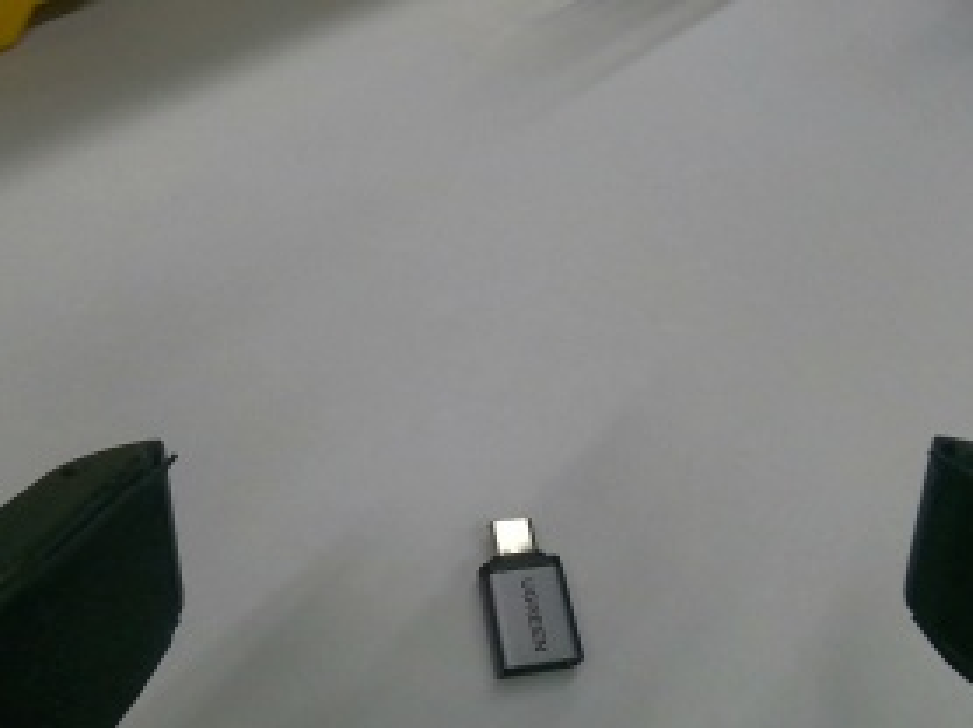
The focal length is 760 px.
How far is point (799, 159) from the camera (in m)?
0.211
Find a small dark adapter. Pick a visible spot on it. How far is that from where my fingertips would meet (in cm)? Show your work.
Where the fingertips would meet: pixel (527, 470), depth ≈ 11.4 cm
Small dark adapter: pixel (526, 589), depth ≈ 12.9 cm
Forward = object depth - fingertip depth = 12.9 - 11.4 = 1.5 cm
Right of the fingertips ≈ 0.1 cm
Down from the fingertips ≈ 2.1 cm
Distance = √(forward² + right² + down²) = √(1.5² + 0.1² + 2.1²) = 2.6 cm
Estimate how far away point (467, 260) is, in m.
0.175
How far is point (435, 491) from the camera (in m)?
0.143
